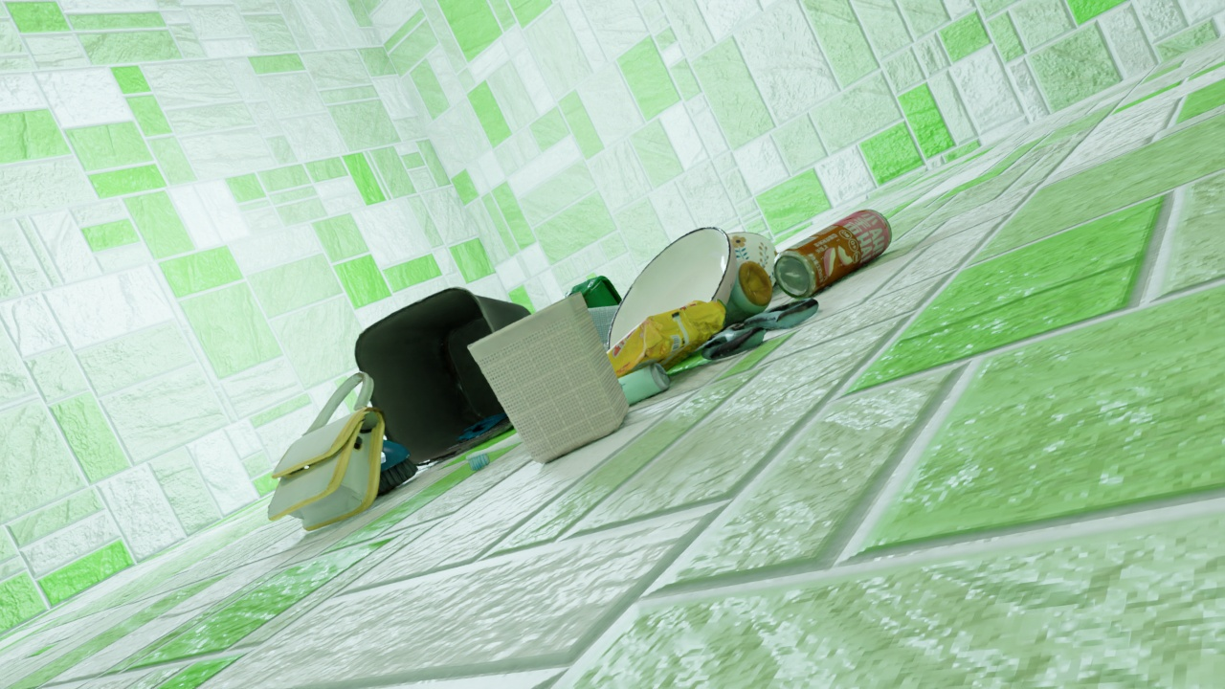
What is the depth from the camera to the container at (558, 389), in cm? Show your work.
Opposite edges: (523, 317), (584, 445)
True span across the line of sight ≈ 11.5 cm
Span in the image = sqrt((584 - 523)^2 + (445 - 317)^2) = 142 px
Focal length ≈ 880 px
Depth = focal length * true span / span in the image = 880 * 11.5 / 142 = 71.3 cm
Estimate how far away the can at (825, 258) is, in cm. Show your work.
Opposite edges: (775, 283), (888, 222)
True span across the line of sight ≈ 14.2 cm
Span in the image = sqrt((888 - 775)^2 + (283 - 222)^2) = 128 px
Depth = focal length * true span / span in the image = 880 * 14.2 / 128 = 97.6 cm
